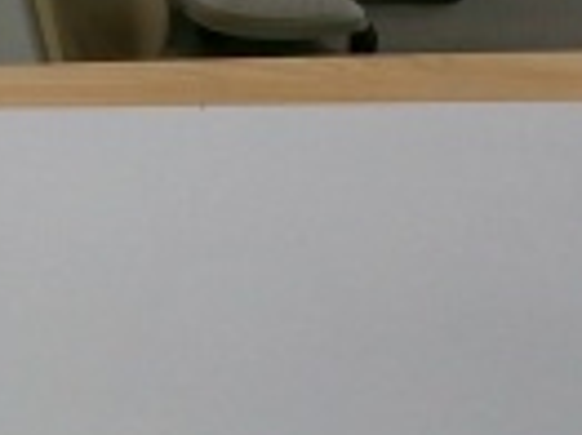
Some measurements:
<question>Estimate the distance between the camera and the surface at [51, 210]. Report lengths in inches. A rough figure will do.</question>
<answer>13 in</answer>
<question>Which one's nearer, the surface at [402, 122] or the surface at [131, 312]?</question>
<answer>the surface at [131, 312]</answer>
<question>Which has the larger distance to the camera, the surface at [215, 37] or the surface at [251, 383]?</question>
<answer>the surface at [215, 37]</answer>
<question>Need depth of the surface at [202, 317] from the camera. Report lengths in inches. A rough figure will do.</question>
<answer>11 in</answer>
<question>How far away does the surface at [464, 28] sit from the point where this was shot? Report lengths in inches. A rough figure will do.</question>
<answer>78 in</answer>
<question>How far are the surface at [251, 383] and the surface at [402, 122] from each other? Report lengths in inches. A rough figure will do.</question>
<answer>6 in</answer>
